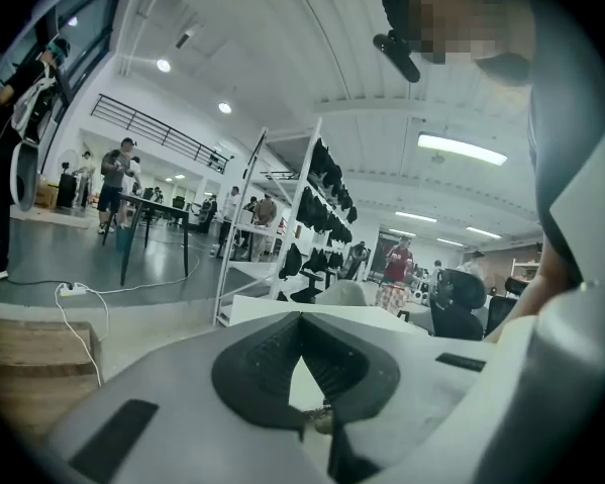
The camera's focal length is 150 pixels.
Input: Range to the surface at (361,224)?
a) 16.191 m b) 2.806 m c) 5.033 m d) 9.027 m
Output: c) 5.033 m
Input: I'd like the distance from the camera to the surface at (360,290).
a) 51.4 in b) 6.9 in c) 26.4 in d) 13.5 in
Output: a) 51.4 in
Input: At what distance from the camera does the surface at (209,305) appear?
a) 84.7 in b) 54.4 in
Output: b) 54.4 in
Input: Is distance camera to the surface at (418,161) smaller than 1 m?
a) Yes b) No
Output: b) No
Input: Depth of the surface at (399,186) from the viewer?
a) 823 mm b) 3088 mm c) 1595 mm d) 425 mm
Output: b) 3088 mm
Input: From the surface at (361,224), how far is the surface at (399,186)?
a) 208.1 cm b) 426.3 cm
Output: a) 208.1 cm
